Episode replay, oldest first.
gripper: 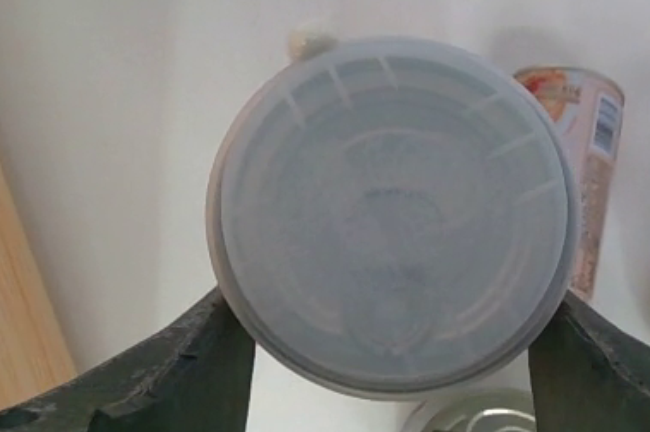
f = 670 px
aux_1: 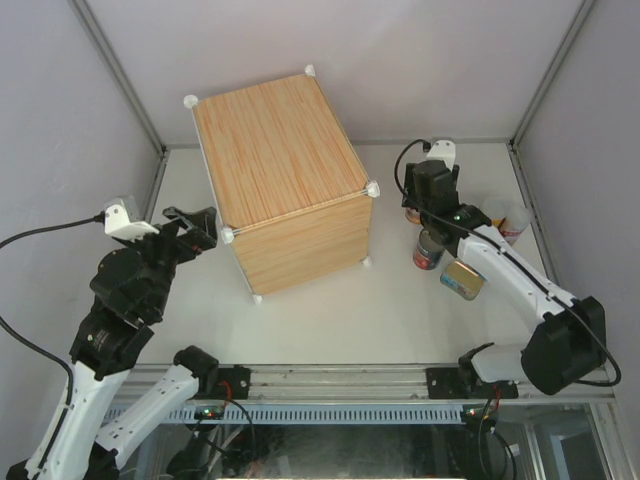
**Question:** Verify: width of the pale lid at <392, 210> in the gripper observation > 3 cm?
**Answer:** yep

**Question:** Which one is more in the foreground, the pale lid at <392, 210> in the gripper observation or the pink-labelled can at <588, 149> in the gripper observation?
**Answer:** the pale lid

